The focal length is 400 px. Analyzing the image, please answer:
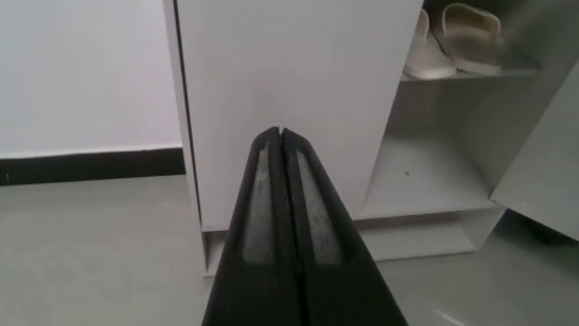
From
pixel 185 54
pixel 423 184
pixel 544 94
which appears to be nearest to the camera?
pixel 185 54

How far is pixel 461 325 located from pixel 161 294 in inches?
17.65

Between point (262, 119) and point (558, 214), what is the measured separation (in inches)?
17.17

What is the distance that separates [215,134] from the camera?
413 millimetres

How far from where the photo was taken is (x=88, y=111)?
63.5 cm

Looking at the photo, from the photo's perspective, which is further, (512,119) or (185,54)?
(512,119)

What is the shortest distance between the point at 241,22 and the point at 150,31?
294mm

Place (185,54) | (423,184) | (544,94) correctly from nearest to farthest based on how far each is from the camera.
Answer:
(185,54) < (544,94) < (423,184)

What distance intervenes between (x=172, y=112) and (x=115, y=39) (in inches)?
6.02

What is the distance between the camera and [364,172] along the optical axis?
1.670 ft

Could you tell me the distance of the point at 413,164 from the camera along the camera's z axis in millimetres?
663

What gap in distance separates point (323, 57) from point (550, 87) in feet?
1.035

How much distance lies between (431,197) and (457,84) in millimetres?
214

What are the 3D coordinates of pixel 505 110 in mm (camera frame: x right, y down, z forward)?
(304, -75, 599)

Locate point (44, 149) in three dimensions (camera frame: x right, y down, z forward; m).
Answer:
(-0.435, -0.024, 0.663)

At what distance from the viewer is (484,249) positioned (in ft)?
2.361

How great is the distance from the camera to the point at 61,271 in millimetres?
599

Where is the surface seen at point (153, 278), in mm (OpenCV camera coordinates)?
(-215, 182, 607)

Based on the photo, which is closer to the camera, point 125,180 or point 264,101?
point 264,101

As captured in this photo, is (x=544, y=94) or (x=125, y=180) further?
(x=125, y=180)

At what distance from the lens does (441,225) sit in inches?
28.25

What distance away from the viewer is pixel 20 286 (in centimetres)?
57.6

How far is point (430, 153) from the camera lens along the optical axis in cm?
68.4
